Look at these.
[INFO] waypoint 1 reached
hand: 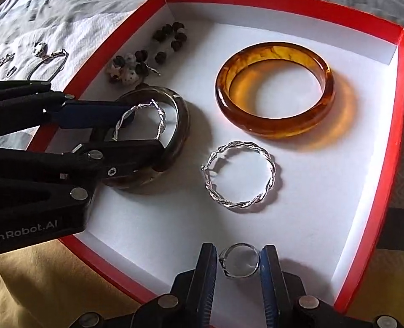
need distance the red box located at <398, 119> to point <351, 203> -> 5.0 centimetres
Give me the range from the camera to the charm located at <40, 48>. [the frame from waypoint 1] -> 29.9 centimetres
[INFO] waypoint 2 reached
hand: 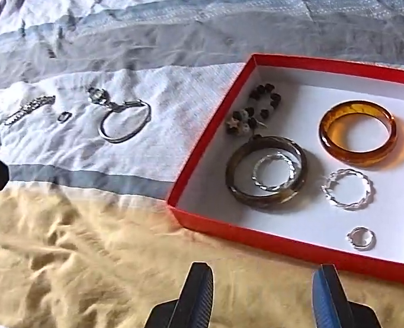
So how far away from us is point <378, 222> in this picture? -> 26.8 centimetres
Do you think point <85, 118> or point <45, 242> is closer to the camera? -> point <45, 242>
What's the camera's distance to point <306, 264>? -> 25.1 centimetres
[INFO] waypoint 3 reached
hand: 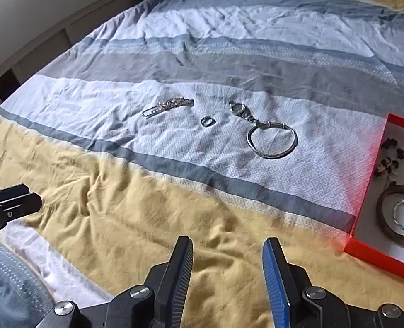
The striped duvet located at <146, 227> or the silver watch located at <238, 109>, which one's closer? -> the striped duvet
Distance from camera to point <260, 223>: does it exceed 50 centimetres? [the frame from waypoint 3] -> no
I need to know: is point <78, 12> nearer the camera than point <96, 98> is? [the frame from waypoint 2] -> no
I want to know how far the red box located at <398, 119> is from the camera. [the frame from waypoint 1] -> 9.7 centimetres
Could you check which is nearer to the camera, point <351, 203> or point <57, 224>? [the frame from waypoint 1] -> point <57, 224>
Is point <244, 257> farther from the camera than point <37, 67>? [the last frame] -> no
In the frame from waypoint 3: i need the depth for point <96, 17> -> 150.4 centimetres
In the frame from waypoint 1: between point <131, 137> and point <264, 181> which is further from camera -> point <131, 137>
